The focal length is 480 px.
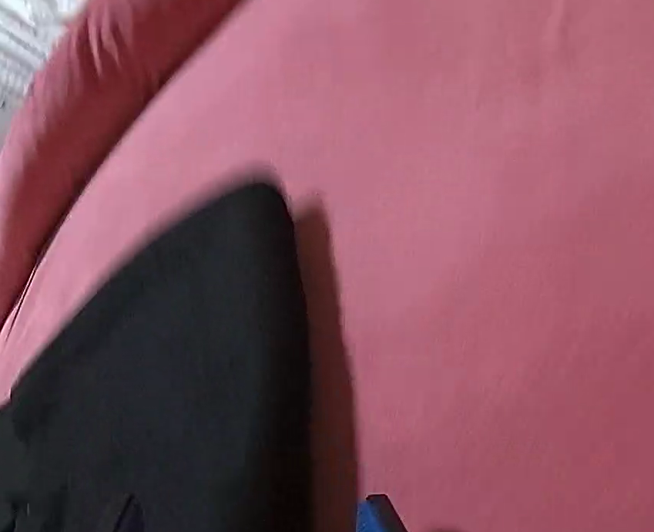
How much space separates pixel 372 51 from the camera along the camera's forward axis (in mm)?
289

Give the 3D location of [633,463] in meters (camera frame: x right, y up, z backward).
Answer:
(0.077, -0.041, -0.091)

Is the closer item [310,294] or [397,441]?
[397,441]

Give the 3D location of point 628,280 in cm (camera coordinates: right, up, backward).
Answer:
(8.6, 0.1, -11.7)

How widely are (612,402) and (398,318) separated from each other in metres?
0.081

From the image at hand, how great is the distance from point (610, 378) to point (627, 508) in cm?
3.3

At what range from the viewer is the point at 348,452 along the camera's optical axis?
149 millimetres

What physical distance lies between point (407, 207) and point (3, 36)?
285.9cm

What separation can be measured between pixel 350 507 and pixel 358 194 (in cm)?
13.6

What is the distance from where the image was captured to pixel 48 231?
2.990ft

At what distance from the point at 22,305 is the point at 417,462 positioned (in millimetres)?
904

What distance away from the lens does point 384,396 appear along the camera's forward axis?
0.153m

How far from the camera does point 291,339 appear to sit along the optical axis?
0.615 ft

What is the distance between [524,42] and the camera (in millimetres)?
196

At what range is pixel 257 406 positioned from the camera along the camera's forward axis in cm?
16.7

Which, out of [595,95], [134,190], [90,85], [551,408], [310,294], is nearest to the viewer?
[551,408]

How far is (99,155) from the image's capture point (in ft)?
2.700

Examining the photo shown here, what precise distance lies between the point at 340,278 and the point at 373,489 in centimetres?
9.0

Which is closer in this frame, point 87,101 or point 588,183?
point 588,183

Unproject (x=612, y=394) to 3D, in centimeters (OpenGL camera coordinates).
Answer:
(7.5, -2.8, -10.4)

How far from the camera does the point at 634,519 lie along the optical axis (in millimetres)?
83

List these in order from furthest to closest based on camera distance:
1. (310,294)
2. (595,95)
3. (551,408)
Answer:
(310,294), (595,95), (551,408)

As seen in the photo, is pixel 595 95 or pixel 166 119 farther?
pixel 166 119
